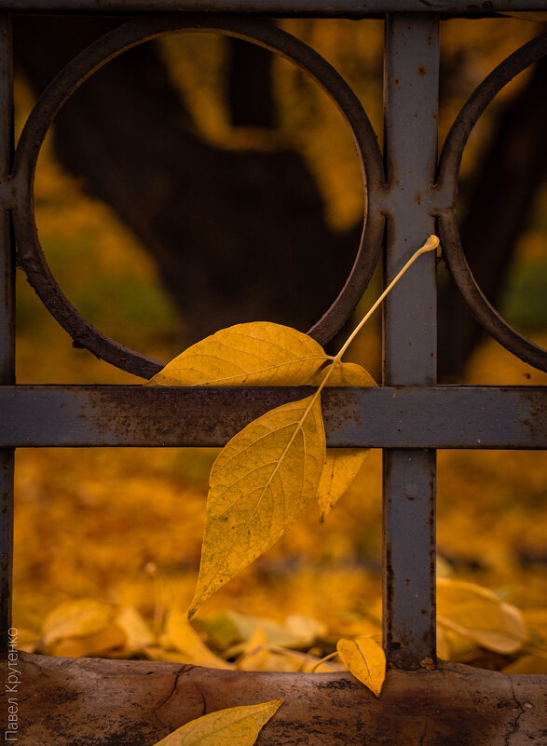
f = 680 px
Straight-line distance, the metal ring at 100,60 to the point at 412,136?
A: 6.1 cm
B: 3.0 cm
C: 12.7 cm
C
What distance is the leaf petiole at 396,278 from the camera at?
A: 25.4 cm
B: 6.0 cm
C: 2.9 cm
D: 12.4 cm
A
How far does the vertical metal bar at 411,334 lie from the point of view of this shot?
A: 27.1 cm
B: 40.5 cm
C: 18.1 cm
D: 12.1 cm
A
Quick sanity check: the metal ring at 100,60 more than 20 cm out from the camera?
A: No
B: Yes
B
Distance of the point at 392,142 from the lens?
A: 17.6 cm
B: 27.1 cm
B
